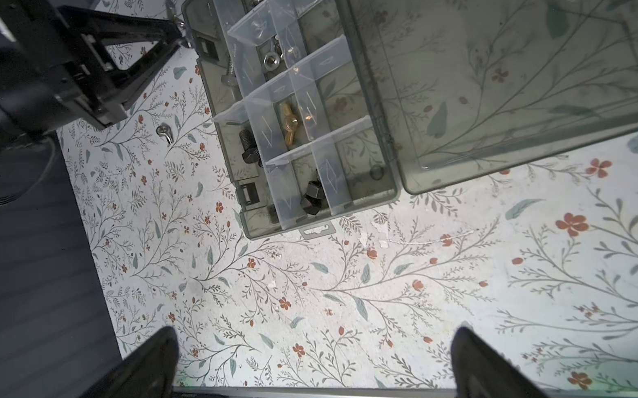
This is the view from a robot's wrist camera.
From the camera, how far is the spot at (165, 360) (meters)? approx. 0.084 m
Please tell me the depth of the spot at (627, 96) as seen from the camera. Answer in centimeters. approx. 20.6 cm
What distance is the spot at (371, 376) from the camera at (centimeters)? approx. 34.8 cm
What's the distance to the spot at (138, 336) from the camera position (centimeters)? approx. 60.2 cm
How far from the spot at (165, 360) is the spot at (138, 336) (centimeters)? approx. 66.3 cm
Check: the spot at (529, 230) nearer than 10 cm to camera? no
